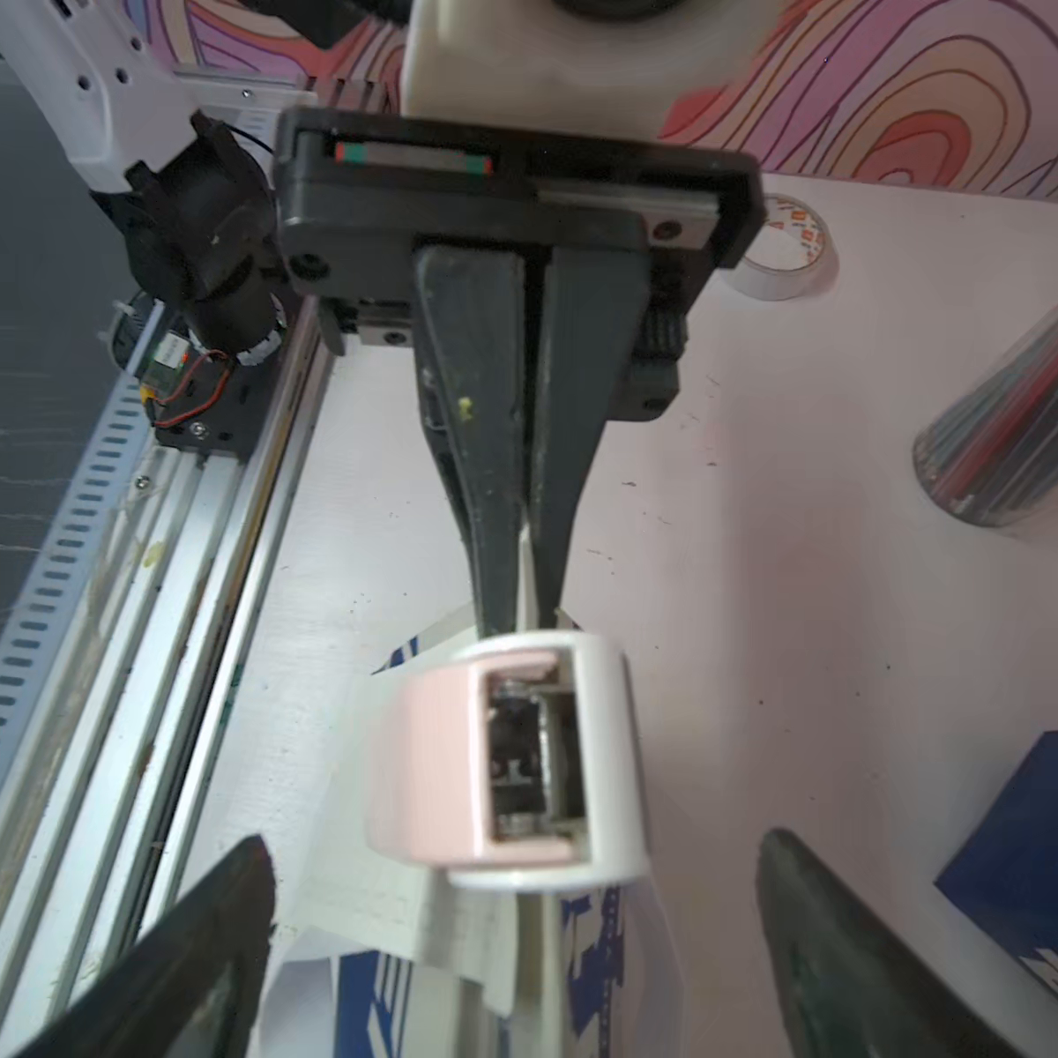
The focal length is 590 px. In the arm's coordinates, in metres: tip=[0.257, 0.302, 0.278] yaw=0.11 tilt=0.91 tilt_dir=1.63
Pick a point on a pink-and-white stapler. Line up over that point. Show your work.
Pink-and-white stapler: at (509, 760)
Where the gripper would land: (527, 865)
Offset right in the image ≈ -0.004 m
Offset up in the image ≈ 0.013 m
Image right, in the arm's axes = (cos(yaw), sin(yaw)) = (cos(0.11), sin(0.11)) = (0.994, 0.110)
Image up, in the arm's axes = (-sin(yaw), cos(yaw)) = (-0.110, 0.994)
Move = offset right × image right + offset up × image up = -0.004 × (0.994, 0.110) + 0.013 × (-0.110, 0.994) = (-0.005, 0.012) m
New position = tip + move = (0.257, 0.302) + (-0.005, 0.012) = (0.252, 0.314) m
Length of the move = √((-0.005)² + 0.012²) = 0.013 m
Already lined up (within 0.02 m)? 0.013 < 0.02, so yes
